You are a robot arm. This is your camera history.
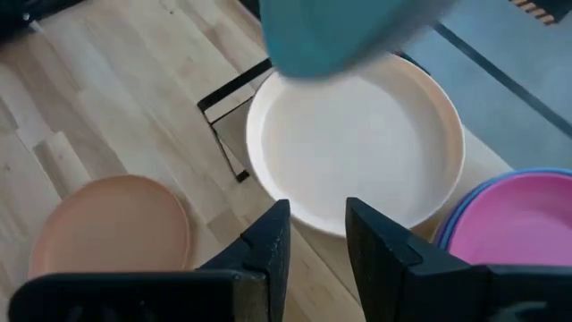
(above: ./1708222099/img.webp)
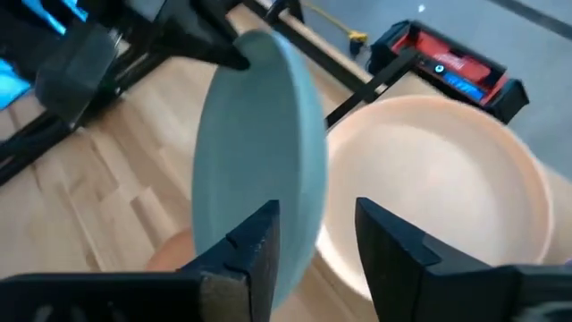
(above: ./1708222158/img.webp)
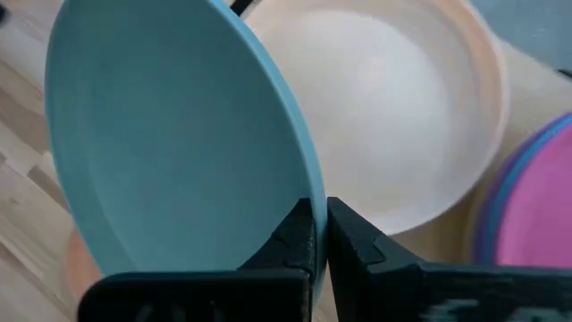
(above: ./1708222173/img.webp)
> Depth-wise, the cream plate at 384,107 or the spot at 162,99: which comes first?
spot at 162,99
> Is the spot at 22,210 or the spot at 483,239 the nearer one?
spot at 483,239
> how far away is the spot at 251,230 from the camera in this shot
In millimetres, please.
129
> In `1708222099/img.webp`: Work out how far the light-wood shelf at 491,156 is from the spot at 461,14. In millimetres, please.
1910
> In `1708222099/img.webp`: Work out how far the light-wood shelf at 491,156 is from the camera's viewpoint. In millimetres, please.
278
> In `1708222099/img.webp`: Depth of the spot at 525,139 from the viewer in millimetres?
1456
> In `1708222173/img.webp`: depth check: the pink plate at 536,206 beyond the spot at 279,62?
No
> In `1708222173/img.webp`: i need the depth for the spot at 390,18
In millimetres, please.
221
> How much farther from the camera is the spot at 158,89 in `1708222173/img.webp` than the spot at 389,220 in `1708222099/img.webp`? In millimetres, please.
53
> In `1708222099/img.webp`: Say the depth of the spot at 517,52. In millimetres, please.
1664
